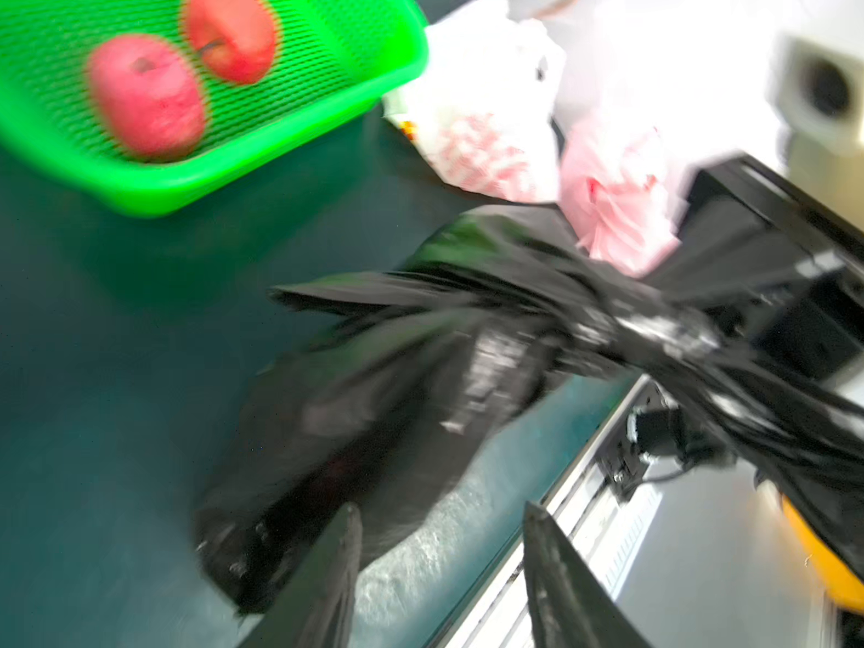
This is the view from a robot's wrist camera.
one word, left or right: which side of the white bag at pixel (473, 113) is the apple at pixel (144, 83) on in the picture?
left
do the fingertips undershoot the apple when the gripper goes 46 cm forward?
nope
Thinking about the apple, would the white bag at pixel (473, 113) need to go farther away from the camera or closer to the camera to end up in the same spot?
closer
